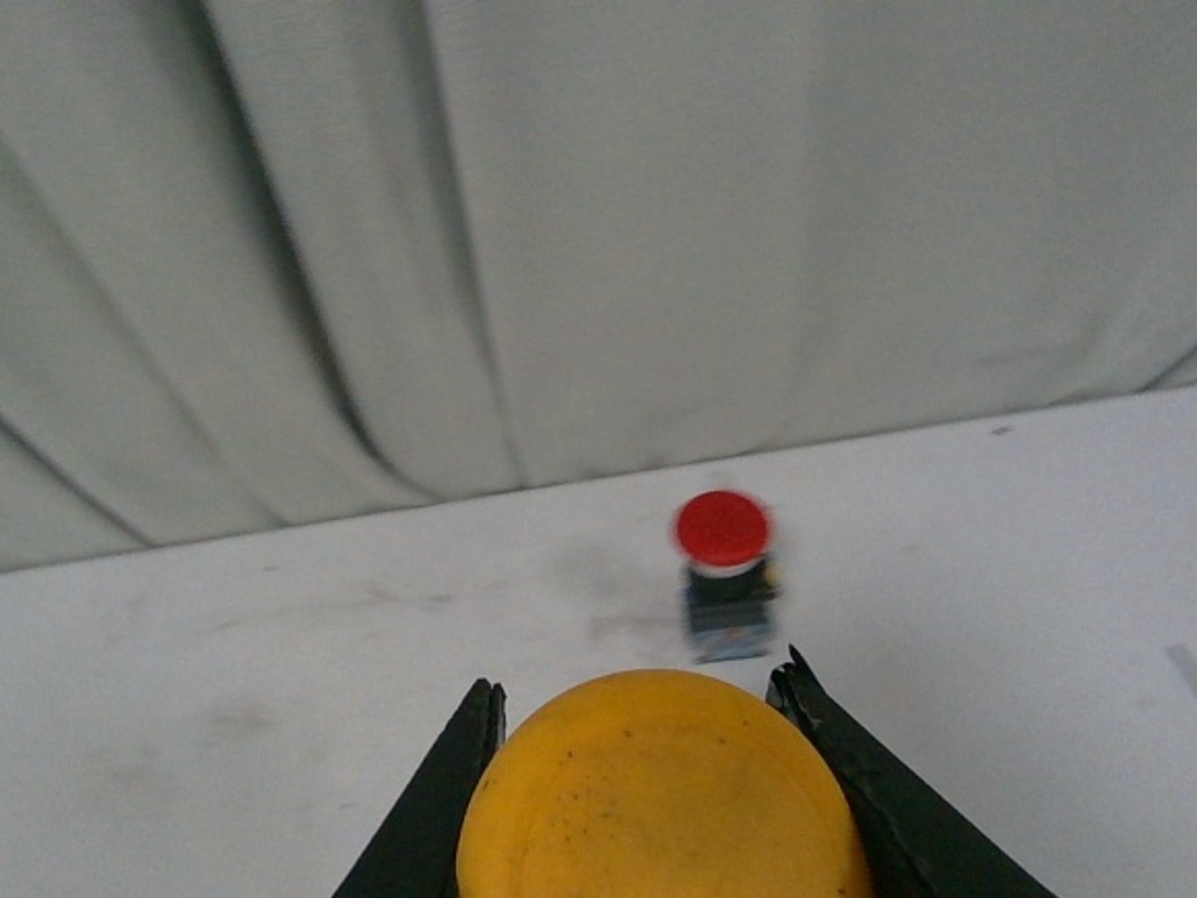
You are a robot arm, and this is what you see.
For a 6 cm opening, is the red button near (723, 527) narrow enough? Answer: Yep.
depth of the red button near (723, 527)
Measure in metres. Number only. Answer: 0.314
